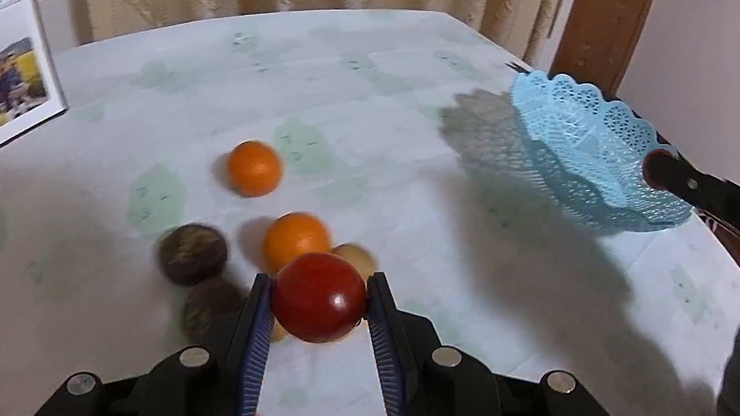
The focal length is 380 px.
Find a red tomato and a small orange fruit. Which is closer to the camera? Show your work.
Red tomato: pixel (318, 293), depth ~ 10.5 cm
Small orange fruit: pixel (253, 164), depth ~ 24.7 cm
Compare the depths: 10.5 < 24.7
Closer: red tomato
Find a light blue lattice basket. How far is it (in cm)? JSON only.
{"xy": [586, 144], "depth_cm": 34.3}
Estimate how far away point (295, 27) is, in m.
0.468
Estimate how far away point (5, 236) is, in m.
0.213
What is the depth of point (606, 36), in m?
1.432
